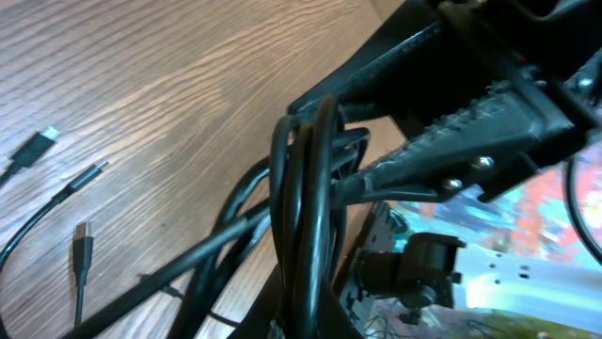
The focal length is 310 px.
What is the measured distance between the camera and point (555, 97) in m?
0.121

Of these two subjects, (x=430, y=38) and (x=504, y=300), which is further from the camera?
(x=504, y=300)

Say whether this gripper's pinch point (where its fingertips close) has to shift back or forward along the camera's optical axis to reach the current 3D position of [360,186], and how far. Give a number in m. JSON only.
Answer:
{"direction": "forward", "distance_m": 0.025}

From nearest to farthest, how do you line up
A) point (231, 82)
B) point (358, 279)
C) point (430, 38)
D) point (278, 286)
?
1. point (278, 286)
2. point (430, 38)
3. point (231, 82)
4. point (358, 279)

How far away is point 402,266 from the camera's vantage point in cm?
39.4

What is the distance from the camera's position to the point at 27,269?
241 mm

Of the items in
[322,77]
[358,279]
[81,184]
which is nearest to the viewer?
[81,184]

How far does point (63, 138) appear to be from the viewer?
0.900 feet

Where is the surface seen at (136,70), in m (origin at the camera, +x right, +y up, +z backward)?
(-0.180, 0.109, -0.331)

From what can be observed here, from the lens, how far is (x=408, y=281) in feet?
1.221

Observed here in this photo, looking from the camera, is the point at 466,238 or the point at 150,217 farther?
the point at 466,238

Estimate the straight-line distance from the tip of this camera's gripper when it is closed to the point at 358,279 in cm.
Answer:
38.1

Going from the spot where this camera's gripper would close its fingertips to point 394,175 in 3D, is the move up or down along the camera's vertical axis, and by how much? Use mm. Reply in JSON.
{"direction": "up", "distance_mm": 31}

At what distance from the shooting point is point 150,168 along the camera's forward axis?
1.051ft

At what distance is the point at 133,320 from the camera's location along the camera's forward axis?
0.922 ft

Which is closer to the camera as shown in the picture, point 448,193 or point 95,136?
point 448,193

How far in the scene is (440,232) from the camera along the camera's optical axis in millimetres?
1094

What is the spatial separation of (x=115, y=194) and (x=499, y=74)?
316 mm

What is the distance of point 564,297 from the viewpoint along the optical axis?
11.85 inches

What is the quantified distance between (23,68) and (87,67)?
0.048m

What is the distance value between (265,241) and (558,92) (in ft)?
1.104

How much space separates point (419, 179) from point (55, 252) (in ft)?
0.962

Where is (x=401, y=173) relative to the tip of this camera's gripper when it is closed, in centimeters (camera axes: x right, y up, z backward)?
(4.0, 3.2, -2.5)

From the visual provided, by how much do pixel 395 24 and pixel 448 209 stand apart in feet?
3.388

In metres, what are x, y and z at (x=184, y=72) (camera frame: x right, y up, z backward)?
(-0.142, 0.117, -0.369)

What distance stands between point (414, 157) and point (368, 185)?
0.067 feet

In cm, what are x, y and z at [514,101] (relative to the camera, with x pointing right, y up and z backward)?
(8.0, 2.6, -11.4)
